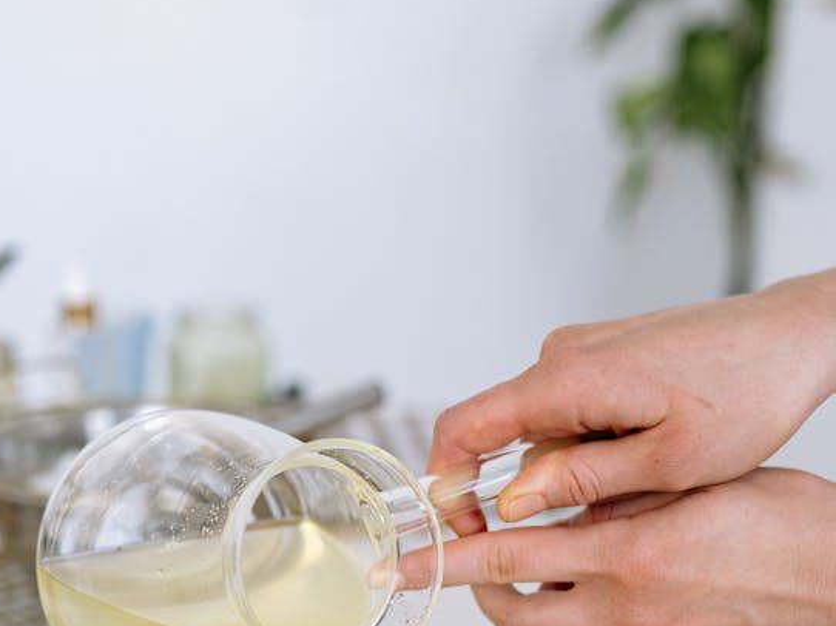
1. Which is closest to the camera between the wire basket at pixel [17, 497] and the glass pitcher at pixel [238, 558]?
glass pitcher
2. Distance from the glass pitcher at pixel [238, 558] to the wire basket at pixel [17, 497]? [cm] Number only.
29
